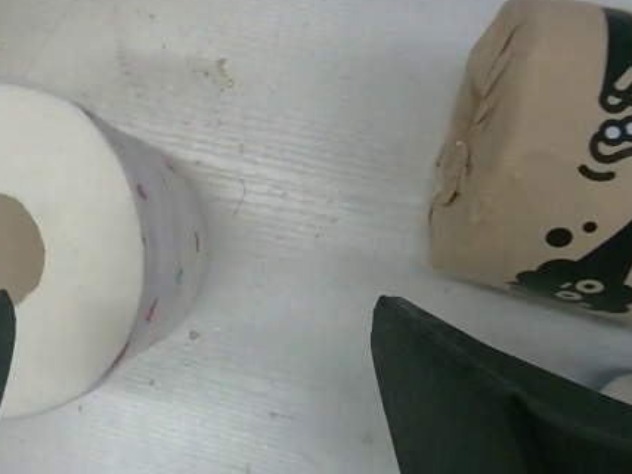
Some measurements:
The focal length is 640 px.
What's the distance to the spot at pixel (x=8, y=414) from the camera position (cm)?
19.4 centimeters.
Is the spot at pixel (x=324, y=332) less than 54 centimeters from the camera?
Yes.
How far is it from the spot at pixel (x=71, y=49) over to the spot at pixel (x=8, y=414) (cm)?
19.3 centimeters.
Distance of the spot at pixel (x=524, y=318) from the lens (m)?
0.308 meters.
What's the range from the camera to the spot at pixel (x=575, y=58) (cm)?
21.0 centimeters.
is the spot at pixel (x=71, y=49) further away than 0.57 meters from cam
No.
